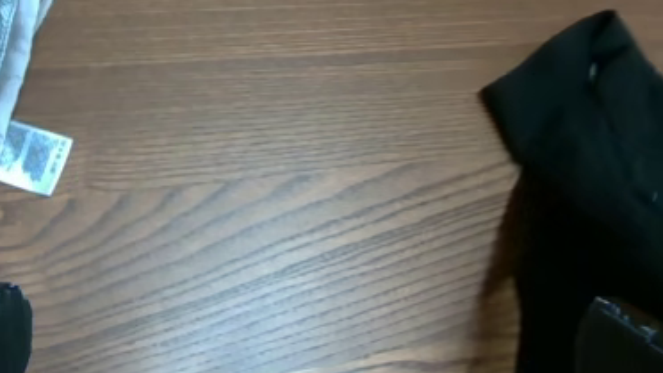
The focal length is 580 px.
fingertip-to-white tag at (34, 152) distance	29.8 cm
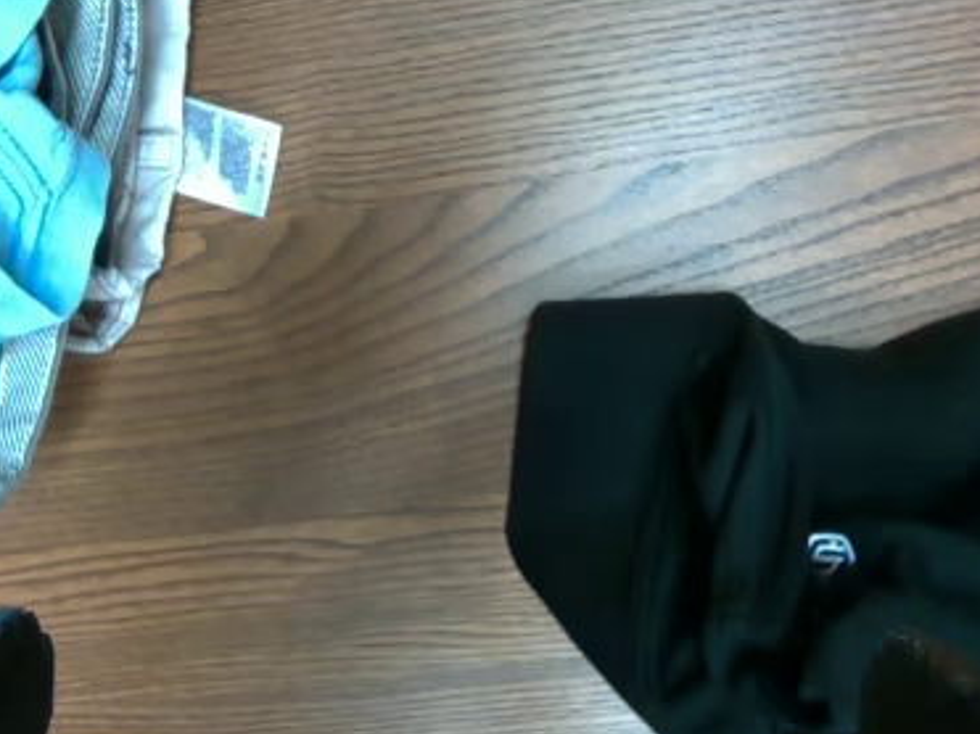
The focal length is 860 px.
fingertip-to-white tag at (233, 141) distance	27.4 cm
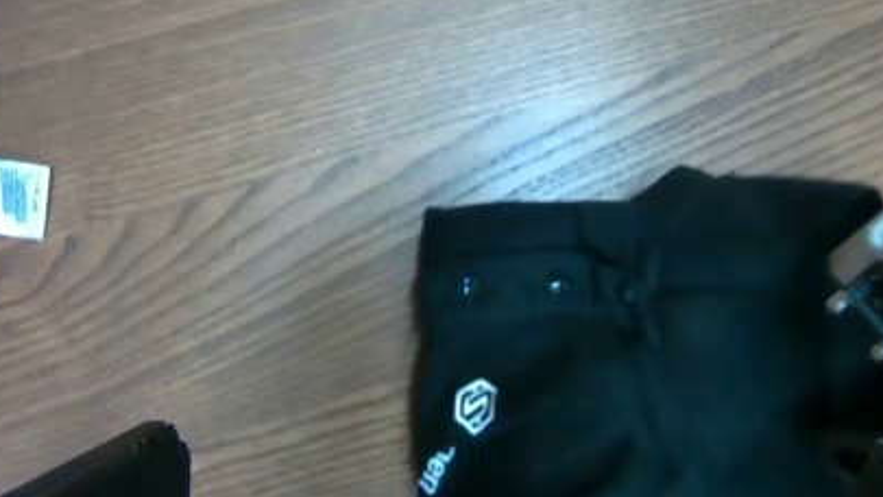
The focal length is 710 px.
fingertip-to-white tag at (9, 186) distance	36.5 cm
